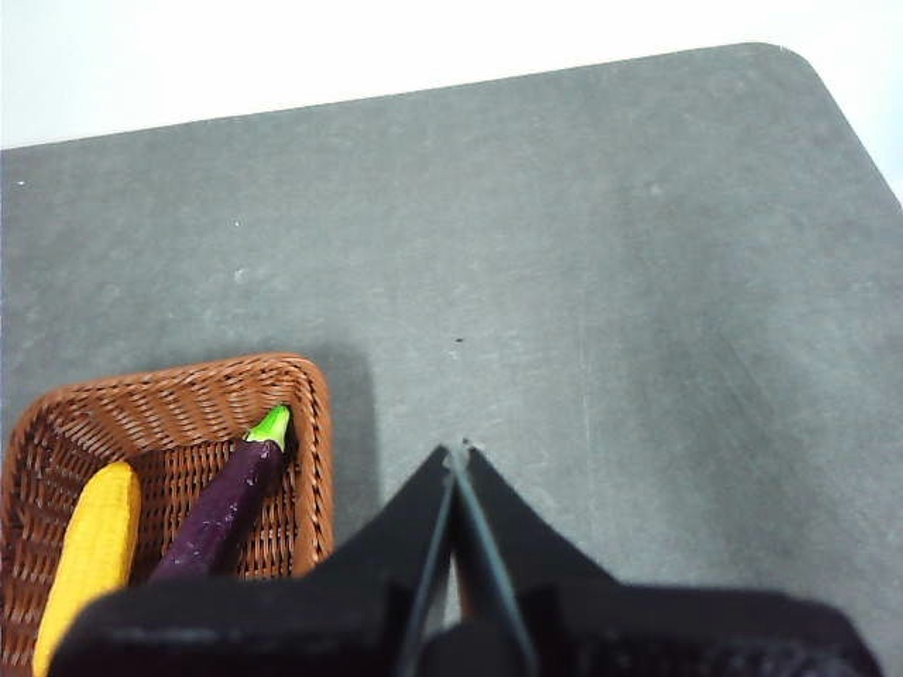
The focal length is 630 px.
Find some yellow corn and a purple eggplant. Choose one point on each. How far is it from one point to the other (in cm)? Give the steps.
Yellow corn: pixel (102, 532), depth ≈ 37.0 cm
Purple eggplant: pixel (215, 529), depth ≈ 36.9 cm
Gap in the image plane ≈ 6.6 cm
Depth gap = 37.0 - 36.9 = 0.1 cm
Distance = sqrt(gap in the image plane^2 + depth gap^2) = sqrt(6.6^2 + 0.1^2) = 6.6 cm
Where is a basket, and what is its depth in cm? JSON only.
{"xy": [174, 422], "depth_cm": 42.1}
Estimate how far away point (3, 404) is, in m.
0.464
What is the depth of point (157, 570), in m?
0.362
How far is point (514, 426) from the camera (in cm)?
44.2
